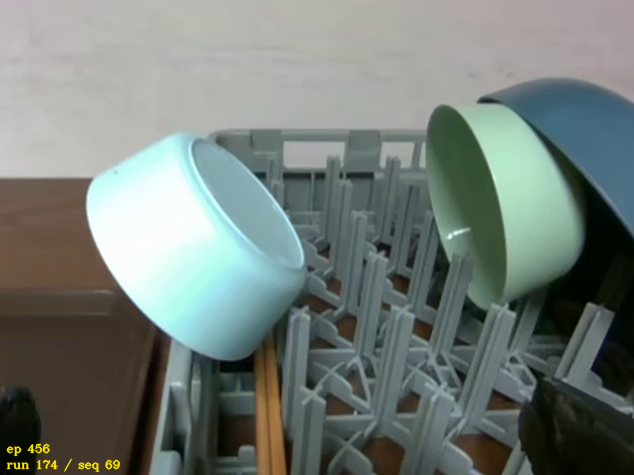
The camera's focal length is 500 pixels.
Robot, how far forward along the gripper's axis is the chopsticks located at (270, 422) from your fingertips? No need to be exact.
135 mm
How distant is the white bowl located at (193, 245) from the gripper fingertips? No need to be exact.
113 mm
